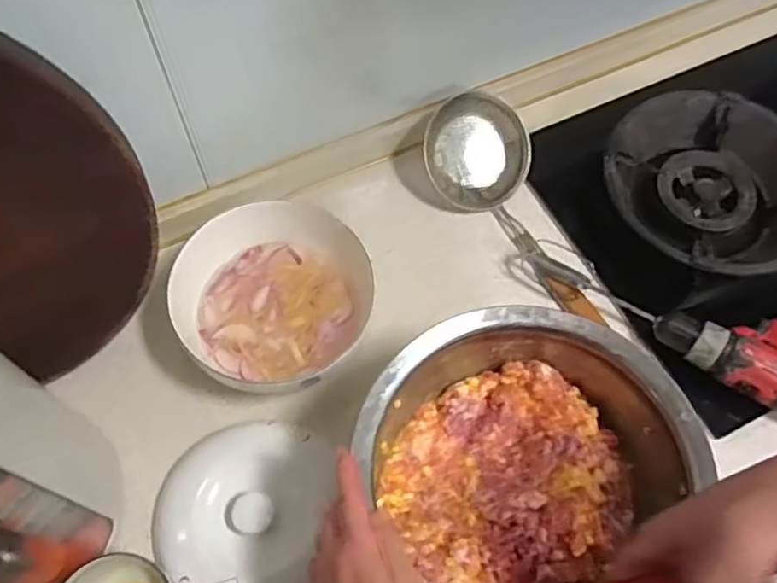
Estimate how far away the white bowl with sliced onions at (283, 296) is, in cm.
68.2
